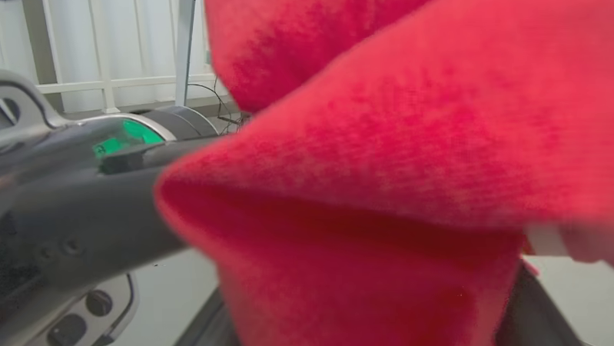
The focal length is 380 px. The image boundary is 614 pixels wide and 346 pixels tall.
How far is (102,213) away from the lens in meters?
0.10

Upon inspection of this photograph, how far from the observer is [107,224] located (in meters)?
0.10

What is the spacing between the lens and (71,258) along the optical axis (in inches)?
3.90

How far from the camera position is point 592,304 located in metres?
0.62

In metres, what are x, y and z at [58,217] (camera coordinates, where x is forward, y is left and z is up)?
(0.096, 0.056, -0.010)

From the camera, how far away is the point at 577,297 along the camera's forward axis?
636 mm

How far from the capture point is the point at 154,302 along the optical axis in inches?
33.98

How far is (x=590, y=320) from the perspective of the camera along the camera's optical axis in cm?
63.2

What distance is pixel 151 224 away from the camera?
0.10m

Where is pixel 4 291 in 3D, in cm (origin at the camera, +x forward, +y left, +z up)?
(10.0, 6.9, -2.7)

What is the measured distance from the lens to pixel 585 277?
0.62m
